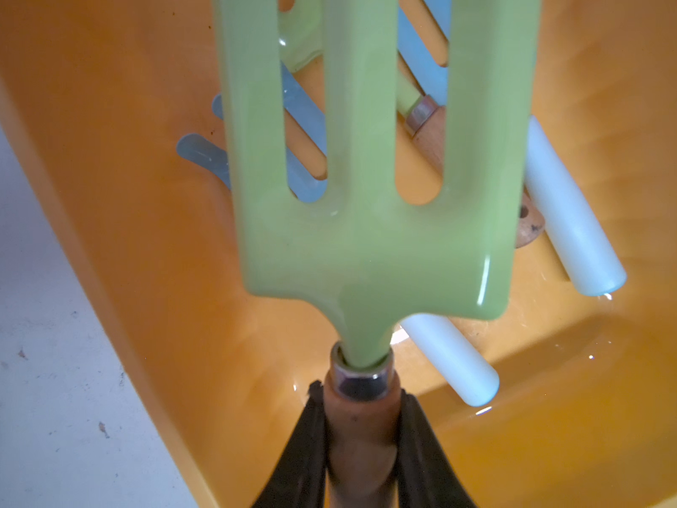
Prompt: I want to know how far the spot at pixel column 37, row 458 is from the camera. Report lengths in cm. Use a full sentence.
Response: Measured from the camera, the spot at pixel column 37, row 458 is 19.3 cm away.

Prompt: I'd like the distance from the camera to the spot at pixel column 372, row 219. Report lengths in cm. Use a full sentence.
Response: The spot at pixel column 372, row 219 lies at roughly 6.3 cm from the camera.

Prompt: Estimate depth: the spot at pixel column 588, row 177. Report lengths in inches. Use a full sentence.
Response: The spot at pixel column 588, row 177 appears at a camera distance of 6.2 in.

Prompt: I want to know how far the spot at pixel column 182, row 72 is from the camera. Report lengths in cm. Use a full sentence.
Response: From where the picture was taken, the spot at pixel column 182, row 72 is about 16.2 cm away.

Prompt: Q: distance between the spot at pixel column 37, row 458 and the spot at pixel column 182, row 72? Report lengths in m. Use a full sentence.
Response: A string stretched from the spot at pixel column 37, row 458 to the spot at pixel column 182, row 72 would measure 0.239 m.

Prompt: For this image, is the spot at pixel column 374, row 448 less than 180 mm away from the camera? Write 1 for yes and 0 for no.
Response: 1

